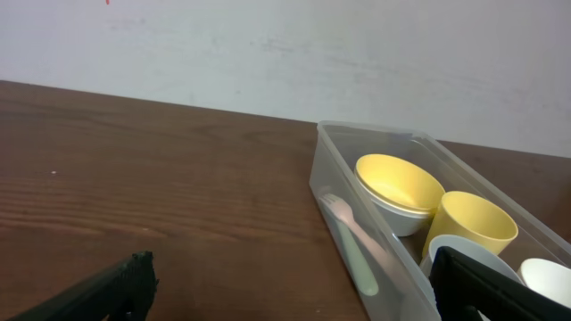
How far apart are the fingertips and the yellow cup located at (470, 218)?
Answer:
About 31.7 cm from the yellow cup located at (470, 218).
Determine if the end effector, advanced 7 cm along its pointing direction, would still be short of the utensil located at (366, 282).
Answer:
Yep.
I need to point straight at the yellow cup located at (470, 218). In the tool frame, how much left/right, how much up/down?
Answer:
In the gripper's frame, pointing the fingers straight at the yellow cup located at (470, 218) calls for a shift of 21.0 cm right and 13.1 cm down.
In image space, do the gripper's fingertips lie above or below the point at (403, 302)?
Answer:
The gripper's fingertips appear above the point at (403, 302) in the photo.
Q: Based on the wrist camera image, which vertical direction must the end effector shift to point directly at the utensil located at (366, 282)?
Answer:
Down.
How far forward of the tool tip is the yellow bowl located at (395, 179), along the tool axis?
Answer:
29.8 cm from the fingertips.
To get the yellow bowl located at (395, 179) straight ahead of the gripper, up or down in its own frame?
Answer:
For pointing at the yellow bowl located at (395, 179), the required vertical shift in the tool frame is down.
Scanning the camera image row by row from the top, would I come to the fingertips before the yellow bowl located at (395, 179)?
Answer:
Nope.
